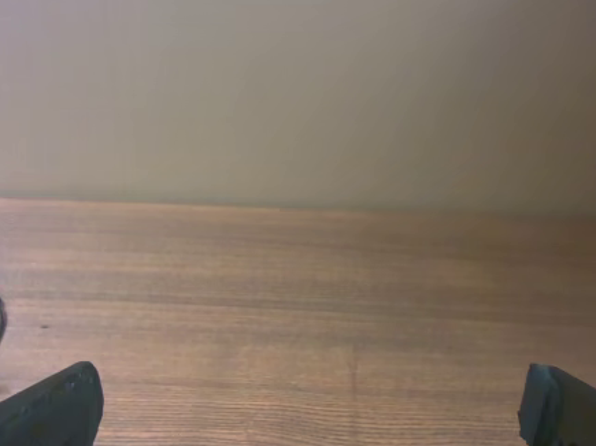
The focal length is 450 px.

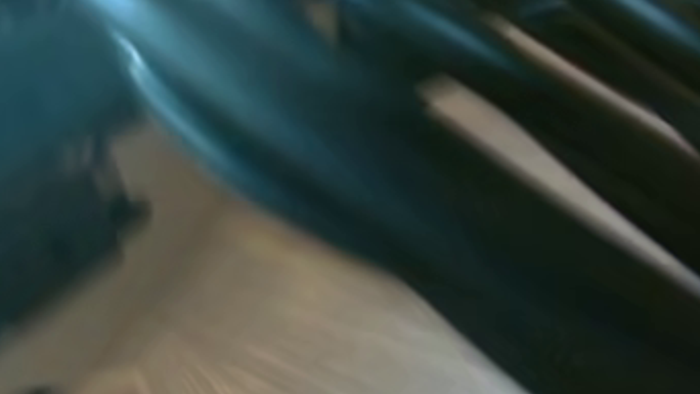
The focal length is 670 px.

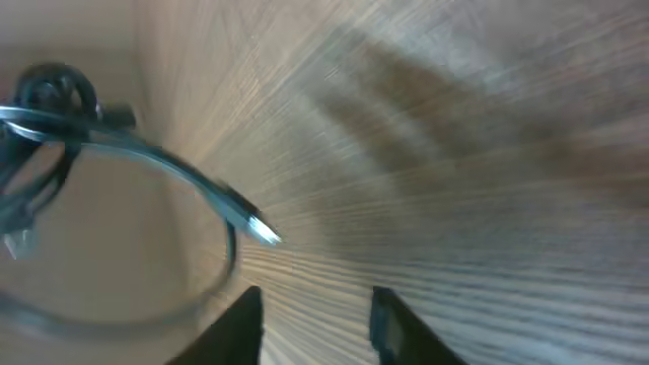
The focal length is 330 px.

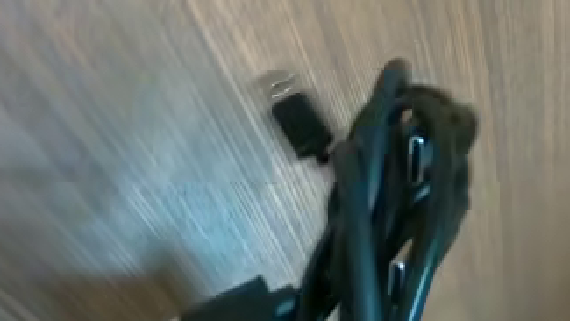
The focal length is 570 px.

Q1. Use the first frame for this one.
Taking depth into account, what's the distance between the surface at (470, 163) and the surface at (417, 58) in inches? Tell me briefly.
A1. Just about 6.5 inches.

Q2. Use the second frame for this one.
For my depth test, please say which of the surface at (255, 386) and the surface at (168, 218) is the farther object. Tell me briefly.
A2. The farther one is the surface at (168, 218).

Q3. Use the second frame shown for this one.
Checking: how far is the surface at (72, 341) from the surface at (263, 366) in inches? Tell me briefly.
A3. It's about 14.6 inches.

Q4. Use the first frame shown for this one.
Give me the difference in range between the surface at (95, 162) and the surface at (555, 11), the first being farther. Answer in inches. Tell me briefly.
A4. Looks like 3.6 inches.

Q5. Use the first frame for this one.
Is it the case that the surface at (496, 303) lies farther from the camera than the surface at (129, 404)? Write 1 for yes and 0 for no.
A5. 1

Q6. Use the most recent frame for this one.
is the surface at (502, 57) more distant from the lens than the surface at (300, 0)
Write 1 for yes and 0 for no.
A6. 1

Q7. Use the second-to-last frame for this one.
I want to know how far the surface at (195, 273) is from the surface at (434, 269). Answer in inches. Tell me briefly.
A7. Best guess: 24.8 inches.

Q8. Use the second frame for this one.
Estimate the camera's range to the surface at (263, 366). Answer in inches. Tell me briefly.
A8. Somewhere near 21.5 inches.

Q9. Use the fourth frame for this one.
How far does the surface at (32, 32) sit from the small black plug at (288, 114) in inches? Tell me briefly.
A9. About 4.6 inches, straight-line.

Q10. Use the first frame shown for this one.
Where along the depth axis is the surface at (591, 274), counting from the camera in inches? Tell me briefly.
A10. Around 19.4 inches.

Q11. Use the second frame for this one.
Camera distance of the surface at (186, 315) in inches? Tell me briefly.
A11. 28.7 inches.

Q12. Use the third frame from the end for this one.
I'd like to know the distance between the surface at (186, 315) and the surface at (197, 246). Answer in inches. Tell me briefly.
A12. Close to 5.2 inches.

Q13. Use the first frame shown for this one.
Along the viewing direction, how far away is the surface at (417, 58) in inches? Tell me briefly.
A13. Roughly 21.8 inches.

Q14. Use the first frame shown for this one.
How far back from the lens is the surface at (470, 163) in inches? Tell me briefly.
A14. Roughly 24.1 inches.

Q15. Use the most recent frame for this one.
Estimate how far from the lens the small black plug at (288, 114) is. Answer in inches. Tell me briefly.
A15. 11.4 inches, roughly.

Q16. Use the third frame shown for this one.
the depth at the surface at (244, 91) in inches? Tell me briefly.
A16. It's roughly 11.2 inches from the lens.

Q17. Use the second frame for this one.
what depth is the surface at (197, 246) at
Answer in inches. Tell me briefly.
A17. Estimated at 33.1 inches.

